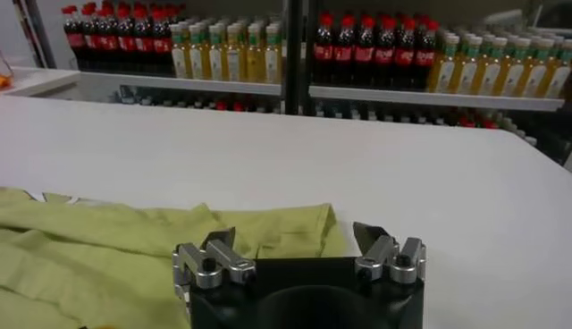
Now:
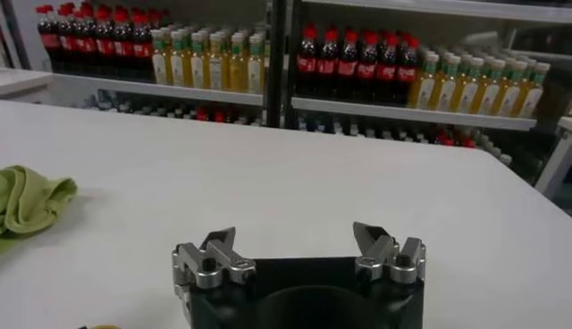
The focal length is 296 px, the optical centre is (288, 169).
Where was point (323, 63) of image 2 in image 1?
[340, 49]
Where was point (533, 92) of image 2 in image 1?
[560, 71]
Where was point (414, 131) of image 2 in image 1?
[434, 116]
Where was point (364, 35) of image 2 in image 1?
[381, 19]
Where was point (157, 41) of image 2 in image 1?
[176, 35]
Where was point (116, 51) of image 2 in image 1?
[137, 47]
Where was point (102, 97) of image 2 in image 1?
[124, 93]
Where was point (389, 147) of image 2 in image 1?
[410, 130]
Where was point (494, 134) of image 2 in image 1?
[518, 116]
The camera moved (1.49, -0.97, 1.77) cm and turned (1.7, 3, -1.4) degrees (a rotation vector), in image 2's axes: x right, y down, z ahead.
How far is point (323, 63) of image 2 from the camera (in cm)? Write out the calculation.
Match in image 1: (340, 49)
Lens distortion: small
Without the rotation = (340, 49) rotated by (-1.7, -3, 1.4) degrees = (326, 61)
Disparity in x = 326 − 323 = 3 px, too small to triangulate
Estimated depth ≈ 104.6 cm
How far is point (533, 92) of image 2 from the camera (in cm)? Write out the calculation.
Match in image 1: (560, 71)
Lens distortion: small
Without the rotation = (560, 71) rotated by (-1.7, -3, 1.4) degrees = (533, 91)
Disparity in y = 91 − 92 = -1 px, too small to triangulate
Estimated depth ≈ 102.7 cm
